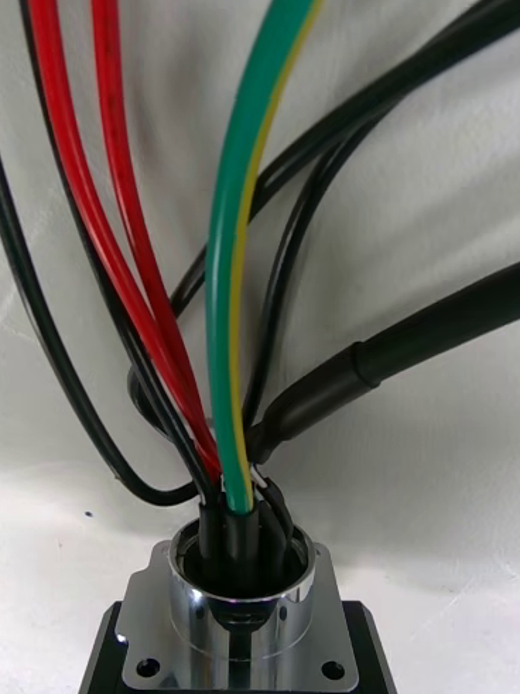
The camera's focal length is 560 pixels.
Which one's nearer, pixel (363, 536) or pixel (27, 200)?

pixel (27, 200)

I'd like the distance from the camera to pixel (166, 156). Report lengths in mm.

65

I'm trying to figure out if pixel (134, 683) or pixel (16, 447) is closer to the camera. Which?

pixel (134, 683)

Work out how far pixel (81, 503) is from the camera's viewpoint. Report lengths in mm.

112

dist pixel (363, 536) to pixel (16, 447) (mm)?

67

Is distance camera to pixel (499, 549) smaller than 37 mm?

nope

